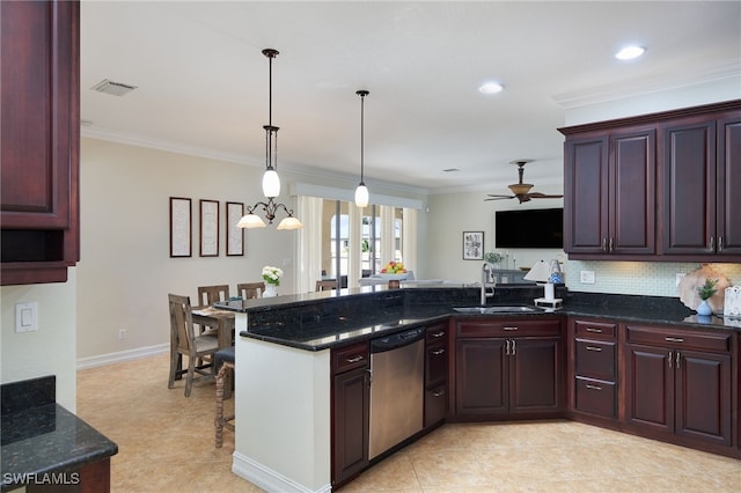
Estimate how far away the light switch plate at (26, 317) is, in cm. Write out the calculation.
Endpoints: (26, 302), (26, 332)
Actual size ≈ 11.0 cm
Apparent size = 332 − 302 = 30 px
Focal length ≈ 440 px
Distance from the camera = focal length × actual size ÷ apparent size = 440 × 11.0 ÷ 30 = 161.3 cm
